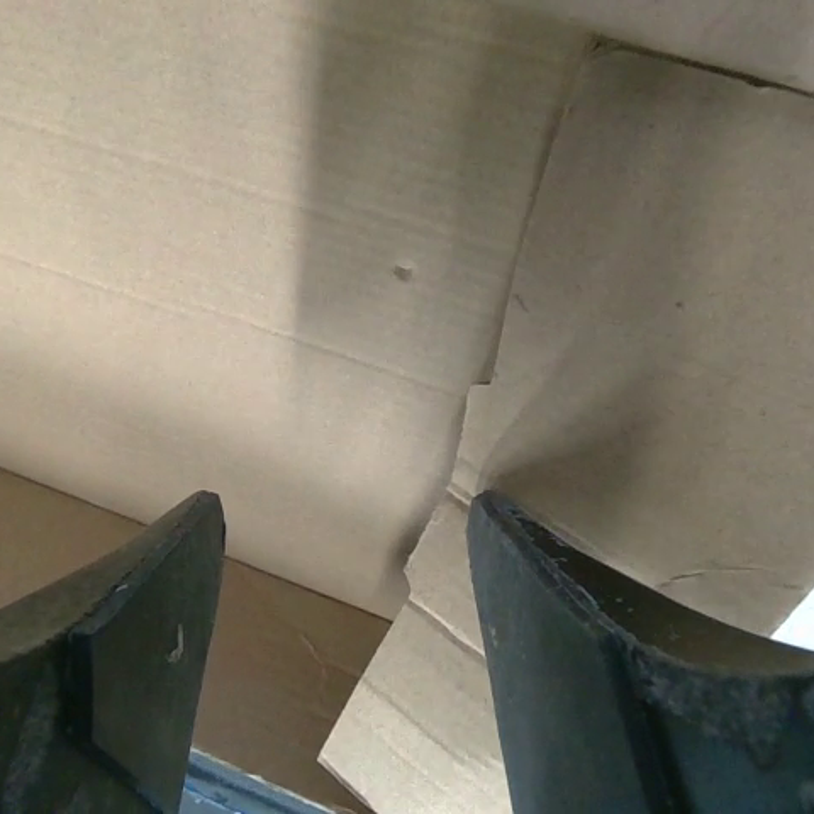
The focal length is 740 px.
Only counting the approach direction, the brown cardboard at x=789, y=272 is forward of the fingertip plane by 0.006 m.
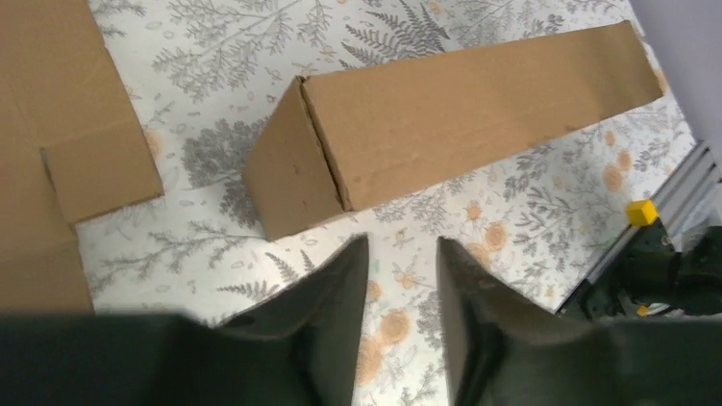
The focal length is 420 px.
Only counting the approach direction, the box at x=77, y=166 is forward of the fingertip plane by 0.103 m.
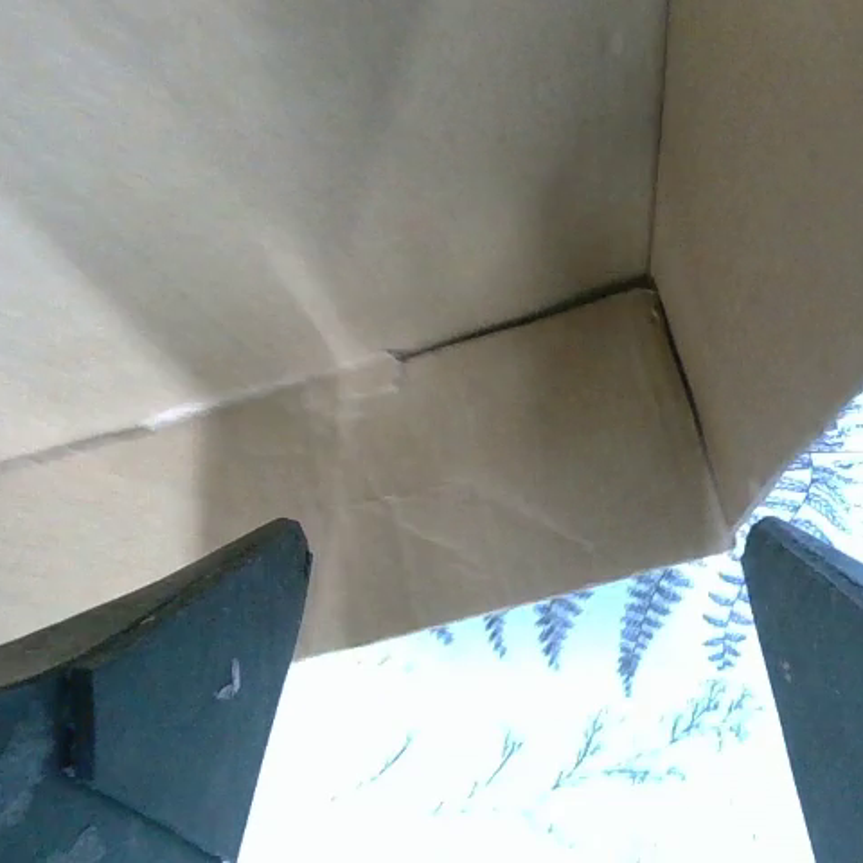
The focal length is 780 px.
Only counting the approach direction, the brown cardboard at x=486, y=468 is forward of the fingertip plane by 0.025 m.
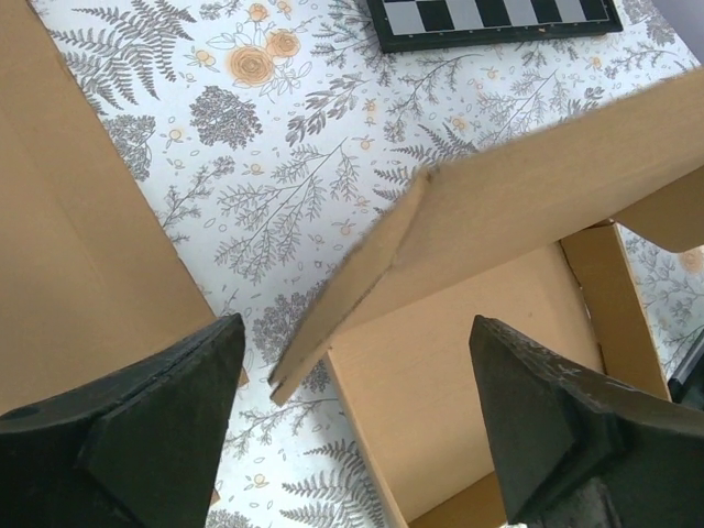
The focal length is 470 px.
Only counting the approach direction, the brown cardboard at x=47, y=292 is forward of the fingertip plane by 0.129 m.
